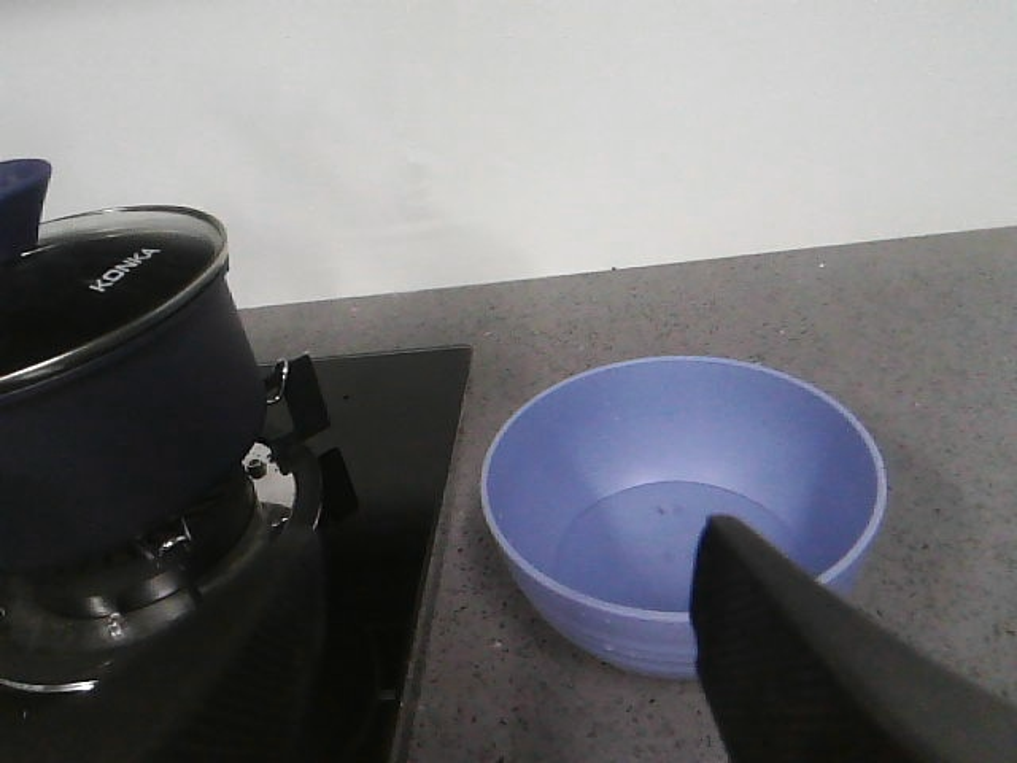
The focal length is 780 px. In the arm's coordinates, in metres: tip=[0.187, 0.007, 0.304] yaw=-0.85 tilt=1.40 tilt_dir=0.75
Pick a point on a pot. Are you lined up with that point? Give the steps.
Pot: at (132, 390)
Where the gripper would land, going straight down: below the image
Offset right in the image ≈ -0.150 m
Offset up in the image ≈ 0.165 m
Image right, in the arm's axes = (cos(yaw), sin(yaw)) = (cos(-0.85), sin(-0.85)) = (0.660, -0.751)
Image up, in the arm's axes = (-sin(yaw), cos(yaw)) = (0.751, 0.660)
Move = offset right * image right + offset up * image up = -0.150 * (0.660, -0.751) + 0.165 * (0.751, 0.660) = (0.025, 0.222) m
Goal = tip + move = (0.187, 0.007) + (0.025, 0.222) = (0.212, 0.229) m
Distance to move = sqrt(0.025^2 + 0.222^2) = 0.223 m
Lined up (within 0.02 m)? 0.223 >= 0.02, so no
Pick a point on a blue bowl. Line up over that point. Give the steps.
Blue bowl: at (609, 469)
Where the gripper would land, going straight down: below the image
Offset right in the image ≈ 0.022 m
Offset up in the image ≈ 0.213 m
Image right, in the arm's axes = (cos(yaw), sin(yaw)) = (cos(-0.85), sin(-0.85)) = (0.660, -0.751)
Image up, in the arm's axes = (-sin(yaw), cos(yaw)) = (0.751, 0.660)
Move = offset right * image right + offset up * image up = 0.022 * (0.660, -0.751) + 0.213 * (0.751, 0.660) = (0.174, 0.124) m
Goal = tip + move = (0.187, 0.007) + (0.174, 0.124) = (0.361, 0.131) m
Distance to move = sqrt(0.174^2 + 0.124^2) = 0.214 m
Already lined up (within 0.02 m)? 0.214 >= 0.02, so no
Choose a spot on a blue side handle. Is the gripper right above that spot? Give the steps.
Blue side handle: at (23, 175)
Where the gripper would land, going straight down: below the image
Offset right in the image ≈ -0.194 m
Offset up in the image ≈ 0.232 m
Image right, in the arm's axes = (cos(yaw), sin(yaw)) = (cos(-0.85), sin(-0.85)) = (0.660, -0.751)
Image up, in the arm's axes = (-sin(yaw), cos(yaw)) = (0.751, 0.660)
Move = offset right * image right + offset up * image up = -0.194 * (0.660, -0.751) + 0.232 * (0.751, 0.660) = (0.046, 0.299) m
Goal = tip + move = (0.187, 0.007) + (0.046, 0.299) = (0.233, 0.306) m
Distance to move = sqrt(0.046^2 + 0.299^2) = 0.303 m
Lined up (within 0.02 m)? 0.303 >= 0.02, so no
